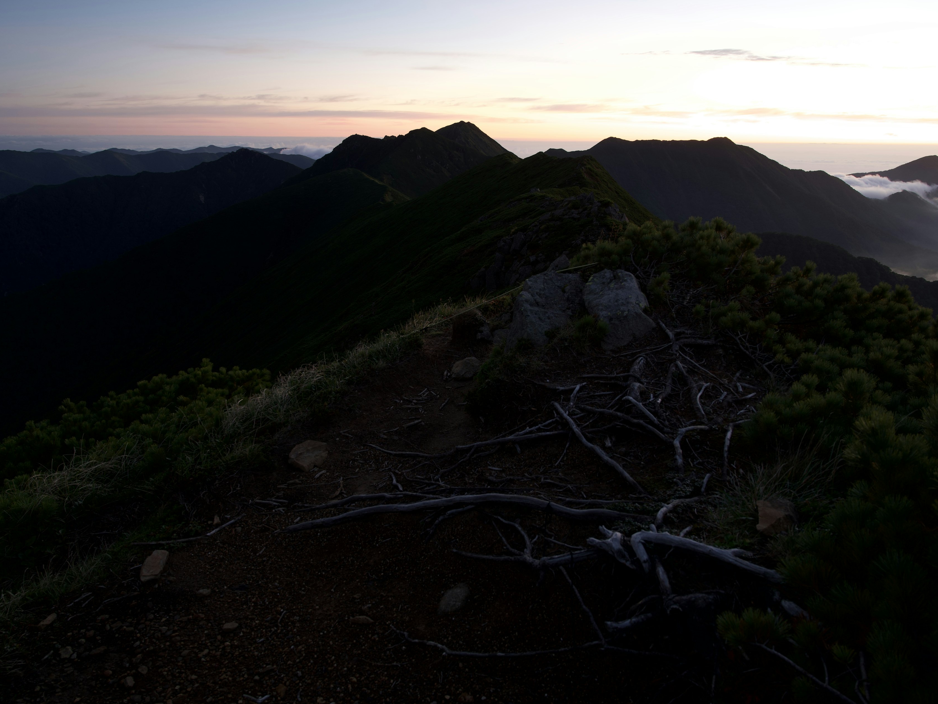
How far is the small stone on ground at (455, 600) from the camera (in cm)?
352.7
